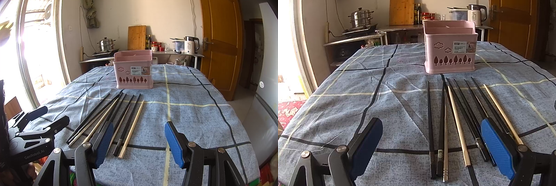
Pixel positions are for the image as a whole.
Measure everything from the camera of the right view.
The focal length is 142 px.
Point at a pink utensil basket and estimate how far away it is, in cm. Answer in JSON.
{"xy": [449, 47], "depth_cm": 37.3}
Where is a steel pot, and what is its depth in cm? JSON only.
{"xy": [360, 17], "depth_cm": 128.7}
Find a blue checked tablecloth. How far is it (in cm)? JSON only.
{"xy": [341, 103], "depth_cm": 26.6}
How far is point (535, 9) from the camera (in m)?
1.35
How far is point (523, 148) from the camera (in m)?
0.06
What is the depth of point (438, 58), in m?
0.38
